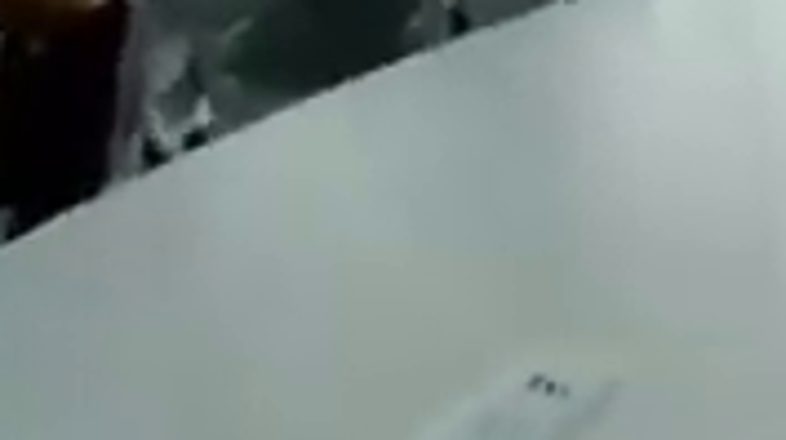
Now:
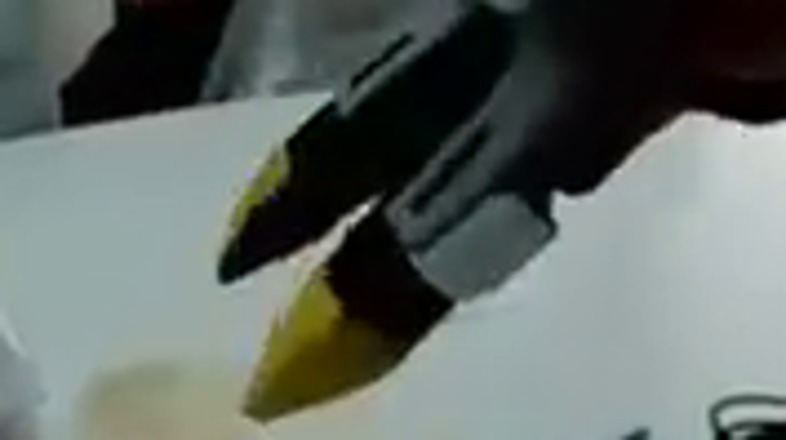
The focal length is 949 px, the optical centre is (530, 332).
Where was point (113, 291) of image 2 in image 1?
out of view
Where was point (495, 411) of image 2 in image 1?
out of view
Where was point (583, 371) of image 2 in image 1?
out of view
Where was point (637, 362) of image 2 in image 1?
out of view
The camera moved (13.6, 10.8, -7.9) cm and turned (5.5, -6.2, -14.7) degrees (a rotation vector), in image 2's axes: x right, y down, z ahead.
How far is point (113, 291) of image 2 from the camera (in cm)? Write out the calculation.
Same point in image 1: out of view, so can't triangulate
Estimated depth ≈ 61.0 cm
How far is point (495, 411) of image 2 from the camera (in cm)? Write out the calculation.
Same point in image 1: out of view, so can't triangulate
Estimated depth ≈ 50.1 cm
